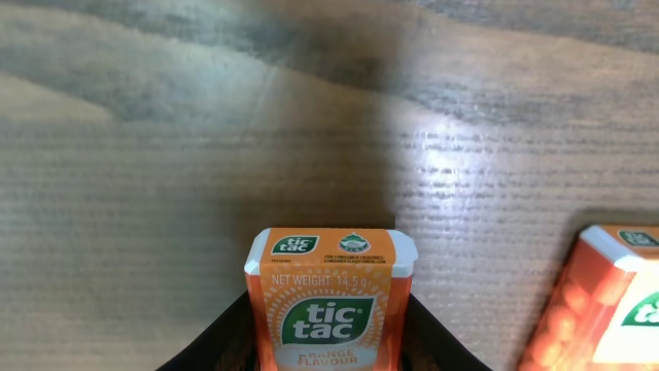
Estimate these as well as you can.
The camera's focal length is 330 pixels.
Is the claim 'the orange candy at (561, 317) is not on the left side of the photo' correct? yes
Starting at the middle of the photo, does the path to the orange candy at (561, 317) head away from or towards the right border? towards
